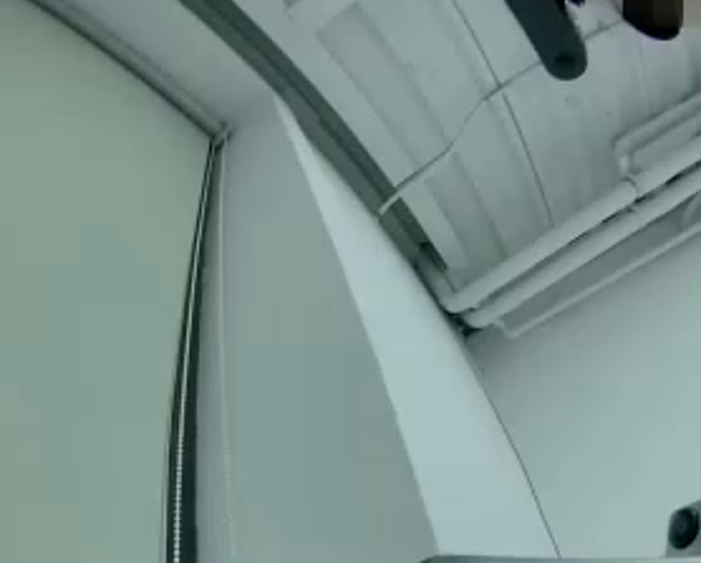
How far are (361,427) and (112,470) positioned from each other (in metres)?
0.228

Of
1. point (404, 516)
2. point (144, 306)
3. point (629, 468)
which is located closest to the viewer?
point (404, 516)

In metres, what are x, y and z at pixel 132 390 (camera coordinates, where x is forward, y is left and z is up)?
(0.353, 0.230, -0.101)

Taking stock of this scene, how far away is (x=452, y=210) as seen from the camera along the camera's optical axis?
186.8 cm

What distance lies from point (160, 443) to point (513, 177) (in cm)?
190.5

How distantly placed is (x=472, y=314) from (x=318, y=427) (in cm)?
153.9

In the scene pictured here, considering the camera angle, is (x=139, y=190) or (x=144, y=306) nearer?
(x=144, y=306)

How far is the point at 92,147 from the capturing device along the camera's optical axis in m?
0.585

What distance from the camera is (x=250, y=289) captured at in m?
0.498

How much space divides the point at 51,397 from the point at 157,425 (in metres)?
0.113

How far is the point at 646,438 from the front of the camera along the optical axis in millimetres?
1134

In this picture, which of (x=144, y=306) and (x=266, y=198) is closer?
(x=144, y=306)

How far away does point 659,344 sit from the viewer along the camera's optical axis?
1366 mm

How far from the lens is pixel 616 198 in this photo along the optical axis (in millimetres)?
1499

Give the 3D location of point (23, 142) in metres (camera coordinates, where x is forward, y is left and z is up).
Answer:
(0.450, 0.436, 0.230)

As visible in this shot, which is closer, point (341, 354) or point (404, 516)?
point (404, 516)

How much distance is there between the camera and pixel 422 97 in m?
1.558

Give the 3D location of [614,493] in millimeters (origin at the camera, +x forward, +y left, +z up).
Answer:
(1059, -958, -663)

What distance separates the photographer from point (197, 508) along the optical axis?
1.025 ft

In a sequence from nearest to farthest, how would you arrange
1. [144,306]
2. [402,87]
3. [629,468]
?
1. [144,306]
2. [629,468]
3. [402,87]

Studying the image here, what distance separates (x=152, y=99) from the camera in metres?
0.956

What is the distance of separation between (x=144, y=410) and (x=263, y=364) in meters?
0.136

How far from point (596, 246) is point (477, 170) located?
0.607 m
